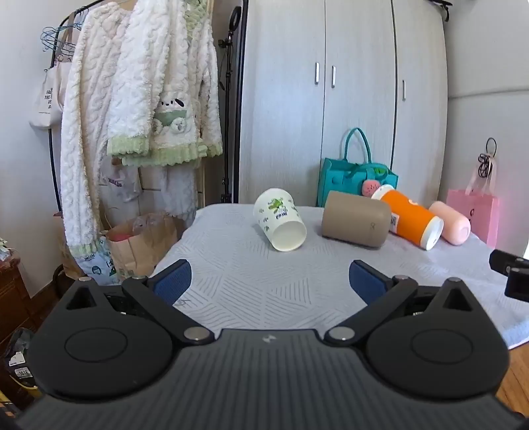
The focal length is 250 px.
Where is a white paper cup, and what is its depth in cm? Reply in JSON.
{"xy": [276, 214], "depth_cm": 34.4}
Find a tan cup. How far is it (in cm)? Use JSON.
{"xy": [359, 220], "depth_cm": 34.8}
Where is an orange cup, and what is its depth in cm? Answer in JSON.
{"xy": [414, 223], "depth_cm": 36.4}
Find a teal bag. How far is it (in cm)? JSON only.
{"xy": [340, 175], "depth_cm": 84.2}
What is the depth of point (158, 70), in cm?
54.2
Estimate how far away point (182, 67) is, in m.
0.62
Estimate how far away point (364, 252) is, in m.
0.35
